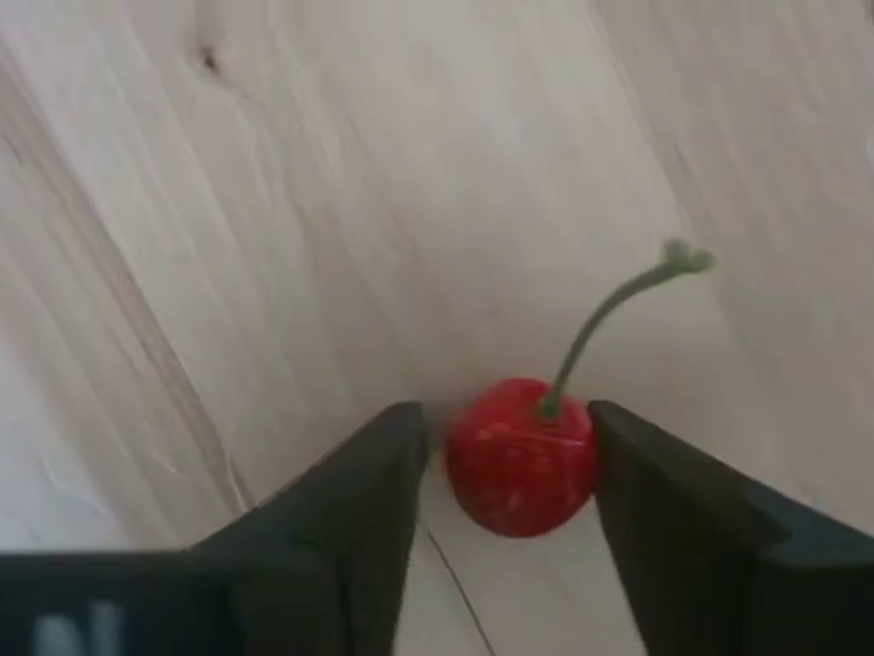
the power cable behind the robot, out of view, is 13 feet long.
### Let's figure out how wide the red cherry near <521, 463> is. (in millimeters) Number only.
24

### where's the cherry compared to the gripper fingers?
it's between the two dark gripper fingers, near their tips.

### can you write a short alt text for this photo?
a robot gripper's dark fingers around a red cherry on a pale wooden surface.

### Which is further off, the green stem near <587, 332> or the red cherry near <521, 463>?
green stem

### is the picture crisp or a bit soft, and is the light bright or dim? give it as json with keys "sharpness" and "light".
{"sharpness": "a bit soft", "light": "dim"}

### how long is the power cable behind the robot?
13 feet

